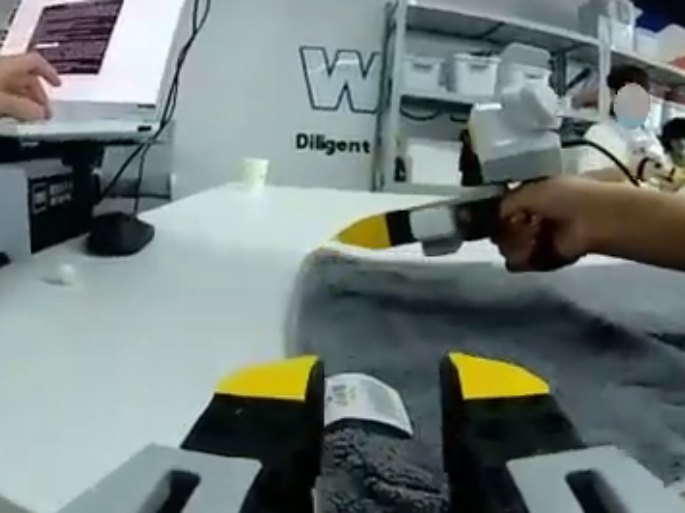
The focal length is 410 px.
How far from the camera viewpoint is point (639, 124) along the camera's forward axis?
1.452m

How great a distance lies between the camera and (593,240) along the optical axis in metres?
0.249

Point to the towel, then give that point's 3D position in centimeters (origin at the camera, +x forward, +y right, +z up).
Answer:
[602, 363], at (20.7, 15.2, -7.2)

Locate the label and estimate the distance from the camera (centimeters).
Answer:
[367, 400], 16.7 centimeters

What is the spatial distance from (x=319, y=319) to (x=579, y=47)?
10.627 feet

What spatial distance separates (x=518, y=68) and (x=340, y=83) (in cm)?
127.3

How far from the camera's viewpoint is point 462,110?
290.7 cm

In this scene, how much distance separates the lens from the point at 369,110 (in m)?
2.867

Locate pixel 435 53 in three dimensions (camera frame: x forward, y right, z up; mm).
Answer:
(2739, 685, 1504)

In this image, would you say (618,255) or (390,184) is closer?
(618,255)

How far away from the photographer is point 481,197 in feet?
0.956

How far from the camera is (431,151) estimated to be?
2.569m

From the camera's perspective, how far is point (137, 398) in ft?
0.568

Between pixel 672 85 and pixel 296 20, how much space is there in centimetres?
361.4

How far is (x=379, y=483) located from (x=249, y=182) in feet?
3.201

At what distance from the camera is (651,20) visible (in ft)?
9.618

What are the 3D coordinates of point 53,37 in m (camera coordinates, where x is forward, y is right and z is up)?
(0.418, -0.428, 0.281)

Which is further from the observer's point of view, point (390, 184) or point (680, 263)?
point (390, 184)

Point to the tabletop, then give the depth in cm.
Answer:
(82, 334), 21.7 cm

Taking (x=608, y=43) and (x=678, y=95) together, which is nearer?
(x=608, y=43)
